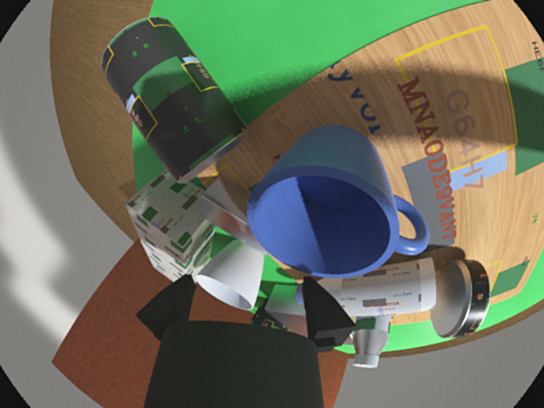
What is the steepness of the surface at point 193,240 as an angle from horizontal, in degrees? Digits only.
90
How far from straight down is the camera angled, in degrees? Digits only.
46
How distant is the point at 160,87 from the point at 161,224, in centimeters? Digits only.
13.4
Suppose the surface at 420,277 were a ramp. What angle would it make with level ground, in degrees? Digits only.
78
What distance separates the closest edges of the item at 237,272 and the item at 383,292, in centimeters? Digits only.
4.8
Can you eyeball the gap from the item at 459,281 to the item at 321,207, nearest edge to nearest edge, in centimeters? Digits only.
8.3
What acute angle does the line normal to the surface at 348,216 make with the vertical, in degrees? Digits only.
85
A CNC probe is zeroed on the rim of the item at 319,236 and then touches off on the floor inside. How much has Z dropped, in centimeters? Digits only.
6.5
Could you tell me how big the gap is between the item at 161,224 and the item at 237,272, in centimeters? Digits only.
1.4
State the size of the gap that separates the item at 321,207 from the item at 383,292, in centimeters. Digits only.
6.6
